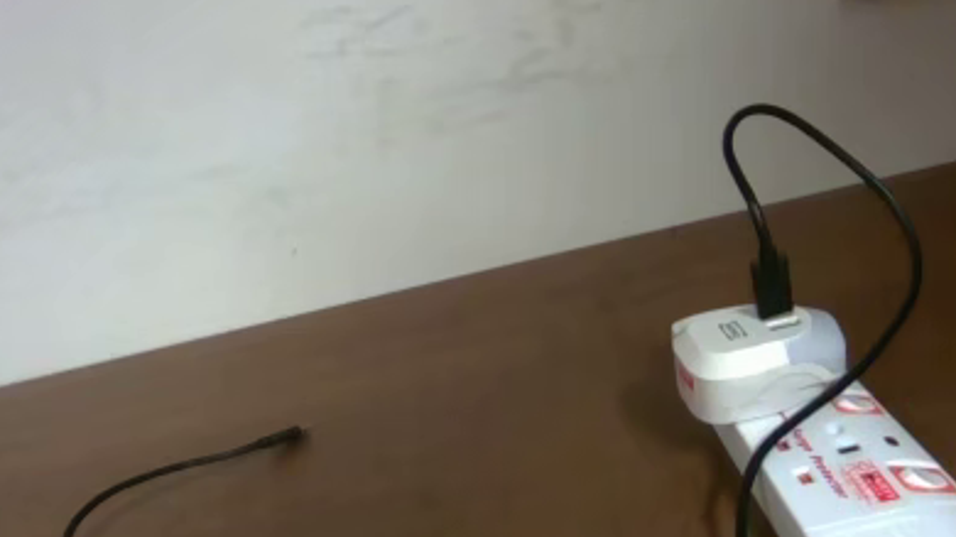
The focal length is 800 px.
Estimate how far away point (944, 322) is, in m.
0.427
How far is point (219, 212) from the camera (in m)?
0.594
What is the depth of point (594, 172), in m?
0.595
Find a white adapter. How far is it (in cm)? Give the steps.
Location: (756, 366)
Opposite edges: (678, 377), (842, 338)
Size in pixels = sqrt((842 - 678)**2 + (377 - 338)**2) = 169 px
Physical size ~ 7.1 cm
Distance = focal length * physical size / size in pixels = 800 * 7.1 / 169 = 33.6 cm
